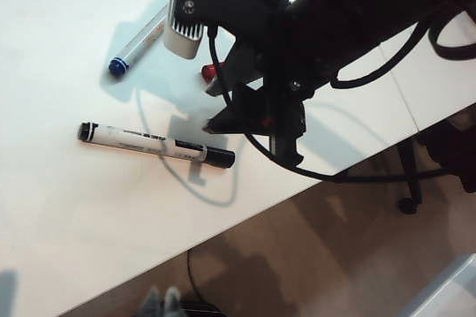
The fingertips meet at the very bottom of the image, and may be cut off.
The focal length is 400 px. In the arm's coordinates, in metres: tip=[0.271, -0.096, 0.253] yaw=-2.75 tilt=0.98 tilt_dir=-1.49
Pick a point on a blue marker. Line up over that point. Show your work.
Blue marker: at (137, 46)
Going straight down, the gripper lands at: (48, 314)
Gap right in the picture ≈ 0.037 m
Gap up in the picture ≈ 0.231 m
Picture right, in the arm's axes = (cos(yaw), sin(yaw)) = (cos(-2.75), sin(-2.75)) = (-0.924, -0.382)
Picture up, in the arm's axes = (-sin(yaw), cos(yaw)) = (0.382, -0.924)
Move = gap right * picture right + gap up * picture up = 0.037 * (-0.924, -0.382) + 0.231 * (0.382, -0.924) = (0.054, -0.228) m
New position = tip + move = (0.271, -0.096) + (0.054, -0.228) = (0.325, -0.324) m
Length of the move = sqrt(0.054^2 + (-0.228)^2) = 0.234 m
Lined up before moving (within 0.02 m)? 0.234 >= 0.02, so no
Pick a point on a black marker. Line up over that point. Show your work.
Black marker: at (92, 133)
Going straight down, the gripper lands at: (48, 314)
Gap right in the picture ≈ 0.008 m
Gap up in the picture ≈ 0.135 m
Picture right, in the arm's axes = (cos(yaw), sin(yaw)) = (cos(-2.75), sin(-2.75)) = (-0.924, -0.382)
Picture up, in the arm's axes = (-sin(yaw), cos(yaw)) = (0.382, -0.924)
Move = gap right * picture right + gap up * picture up = 0.008 * (-0.924, -0.382) + 0.135 * (0.382, -0.924) = (0.044, -0.128) m
New position = tip + move = (0.271, -0.096) + (0.044, -0.128) = (0.315, -0.224) m
Length of the move = sqrt(0.044^2 + (-0.128)^2) = 0.135 m
Lined up before moving (within 0.02 m)? 0.135 >= 0.02, so no
